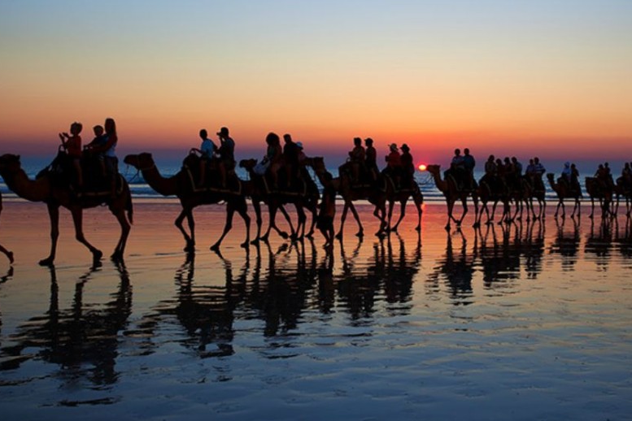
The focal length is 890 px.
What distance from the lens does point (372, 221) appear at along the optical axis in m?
34.1

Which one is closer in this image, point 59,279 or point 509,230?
point 59,279

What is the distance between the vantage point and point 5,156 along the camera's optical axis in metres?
17.1

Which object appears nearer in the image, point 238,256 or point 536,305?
point 536,305

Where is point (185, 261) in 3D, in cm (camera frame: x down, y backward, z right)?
(101, -1782, -257)

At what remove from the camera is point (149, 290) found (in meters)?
13.2

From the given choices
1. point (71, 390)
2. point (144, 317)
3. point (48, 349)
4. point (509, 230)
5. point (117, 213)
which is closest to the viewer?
point (71, 390)

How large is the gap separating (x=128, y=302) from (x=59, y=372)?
413 centimetres

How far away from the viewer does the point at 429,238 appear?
25404mm

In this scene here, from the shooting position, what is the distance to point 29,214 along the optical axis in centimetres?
3463

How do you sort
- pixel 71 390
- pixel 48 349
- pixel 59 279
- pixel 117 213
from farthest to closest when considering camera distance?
pixel 117 213 → pixel 59 279 → pixel 48 349 → pixel 71 390

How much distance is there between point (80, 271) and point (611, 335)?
9.66 meters

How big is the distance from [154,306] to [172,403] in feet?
16.0

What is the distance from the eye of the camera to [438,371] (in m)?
7.86

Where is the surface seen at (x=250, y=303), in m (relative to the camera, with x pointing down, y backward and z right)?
(1.25, -12.02, -0.87)

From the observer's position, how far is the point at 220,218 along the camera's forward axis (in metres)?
35.1

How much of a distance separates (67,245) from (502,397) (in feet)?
51.5

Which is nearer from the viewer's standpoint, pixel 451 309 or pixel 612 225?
pixel 451 309

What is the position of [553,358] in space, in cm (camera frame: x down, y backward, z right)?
(141, -840, 225)

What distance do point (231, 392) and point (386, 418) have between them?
4.49ft

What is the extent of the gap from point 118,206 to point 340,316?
9132 mm

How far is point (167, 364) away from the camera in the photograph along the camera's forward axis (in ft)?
26.7

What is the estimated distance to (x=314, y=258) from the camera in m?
18.9
